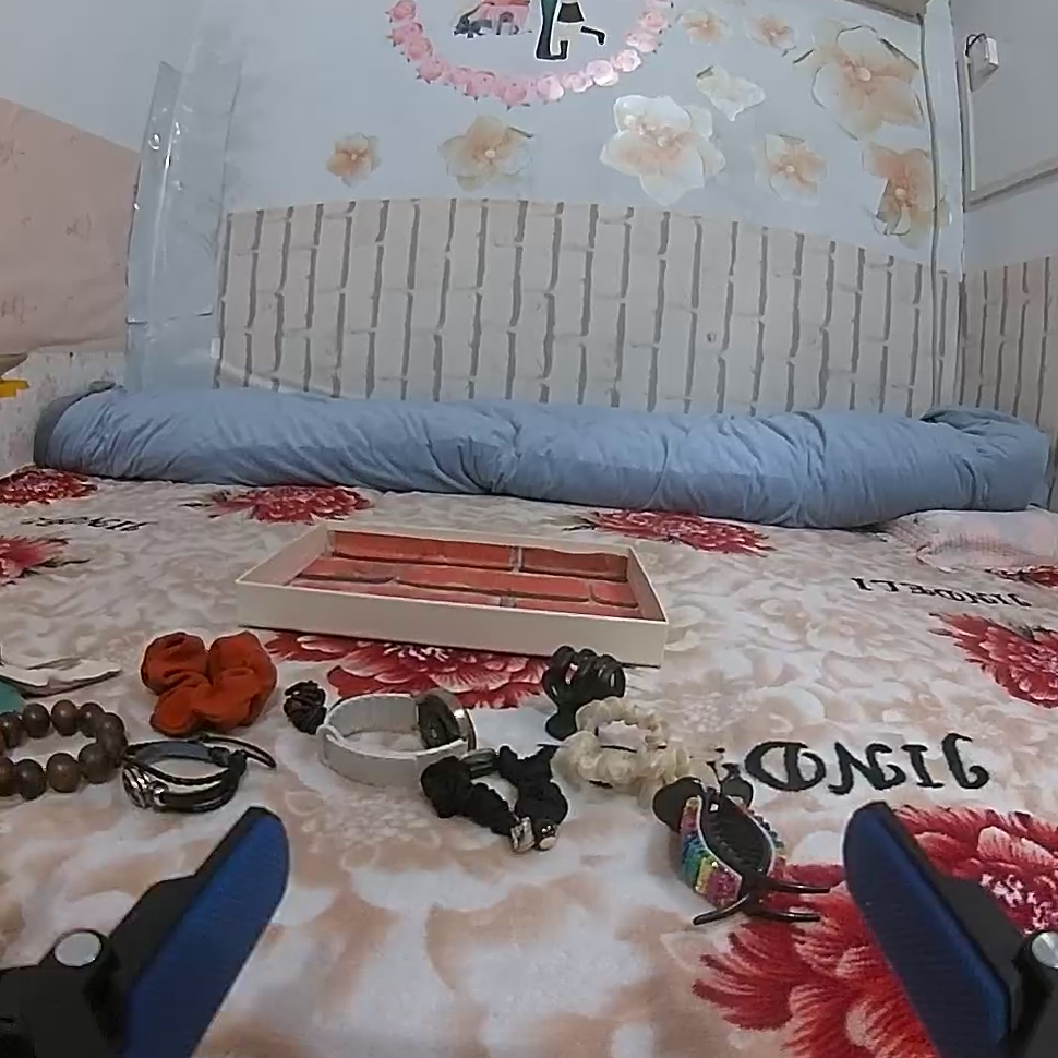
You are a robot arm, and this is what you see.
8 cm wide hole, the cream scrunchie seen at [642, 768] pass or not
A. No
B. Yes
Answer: B
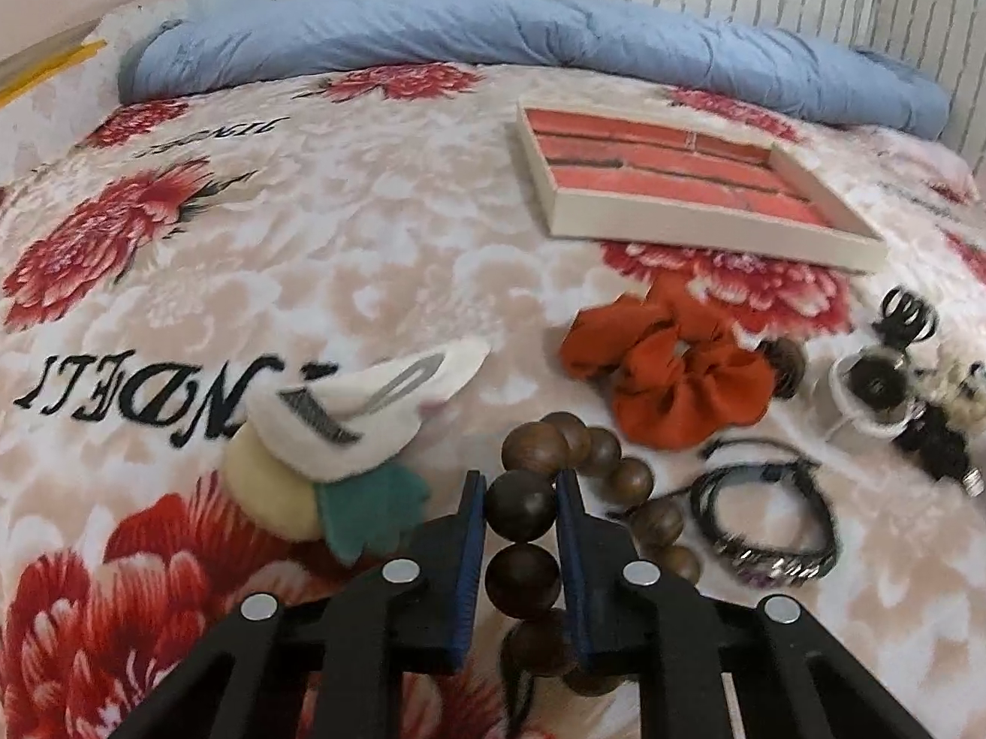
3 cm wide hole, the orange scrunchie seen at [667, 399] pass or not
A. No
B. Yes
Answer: A
